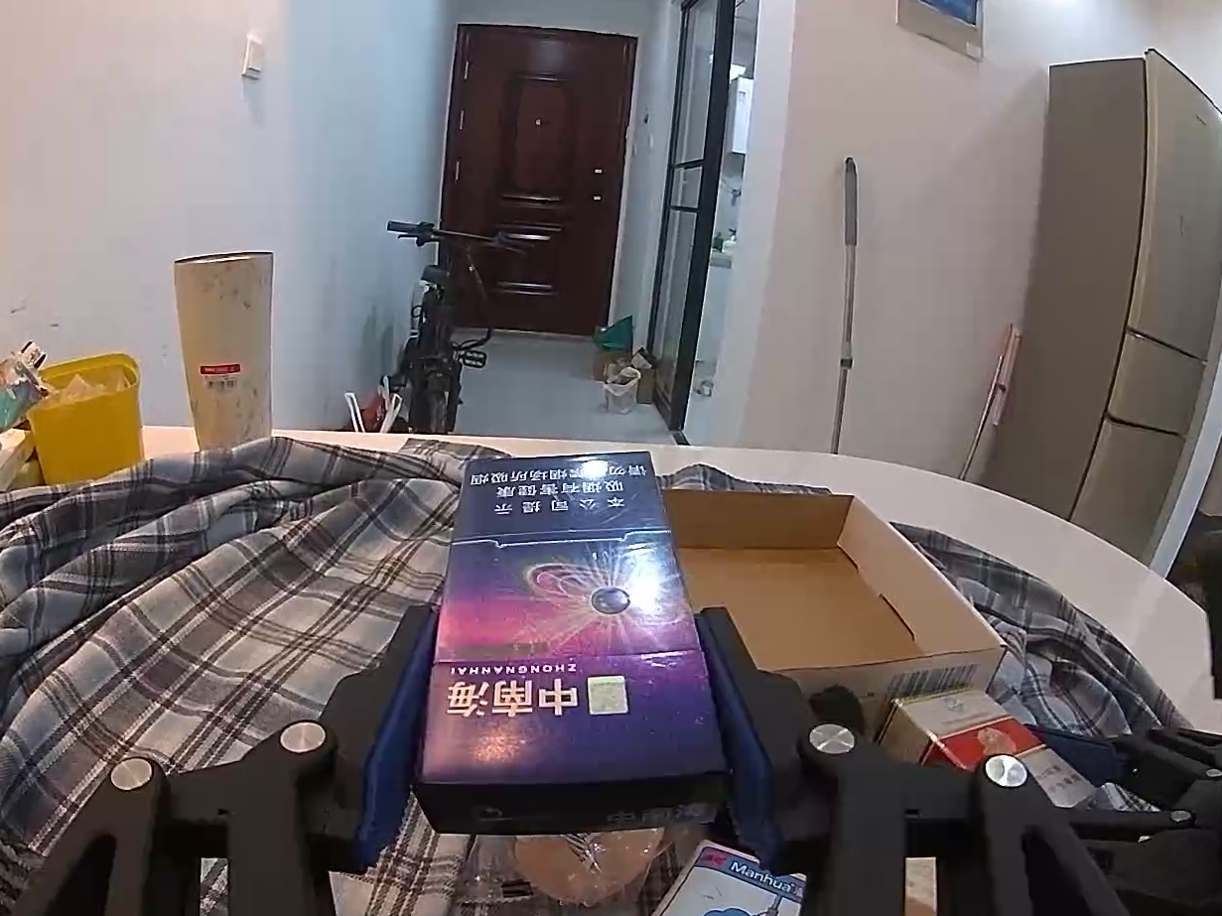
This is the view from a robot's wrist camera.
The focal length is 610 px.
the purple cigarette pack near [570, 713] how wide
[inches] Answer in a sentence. The purple cigarette pack near [570, 713] is approximately 1.8 inches in width.
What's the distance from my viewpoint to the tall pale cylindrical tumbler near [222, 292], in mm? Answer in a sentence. The distance between the lens and the tall pale cylindrical tumbler near [222, 292] is 387 millimetres.
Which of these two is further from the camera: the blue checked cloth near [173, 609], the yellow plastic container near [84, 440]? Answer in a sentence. Comparing the yellow plastic container near [84, 440] and the blue checked cloth near [173, 609], the more distant object is the yellow plastic container.
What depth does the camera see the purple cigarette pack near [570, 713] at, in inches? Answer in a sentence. The camera is separated from the purple cigarette pack near [570, 713] by 3.6 inches.
